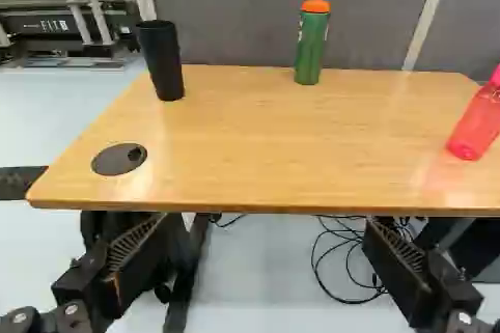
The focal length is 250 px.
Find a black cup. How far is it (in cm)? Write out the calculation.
Position in the image: (161, 60)
Edge pixels: (145, 63), (180, 57)
Apparent size = sqrt((180 - 145)**2 + (63 - 57)**2) = 36 px
Physical size ~ 7.6 cm
Depth = focal length * physical size / apparent size = 250 * 7.6 / 36 = 52.8 cm
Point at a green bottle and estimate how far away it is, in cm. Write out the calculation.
Position in the image: (310, 44)
Edge pixels: (298, 37), (324, 41)
Apparent size = sqrt((324 - 298)**2 + (41 - 37)**2) = 26 px
Physical size ~ 7.0 cm
Depth = focal length * physical size / apparent size = 250 * 7.0 / 26 = 67.3 cm
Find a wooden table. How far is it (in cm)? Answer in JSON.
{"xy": [267, 146], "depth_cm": 48.7}
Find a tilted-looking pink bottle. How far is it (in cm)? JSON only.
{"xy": [484, 115], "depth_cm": 40.8}
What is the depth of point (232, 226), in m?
1.08
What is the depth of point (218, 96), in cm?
65.3
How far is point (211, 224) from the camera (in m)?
1.09
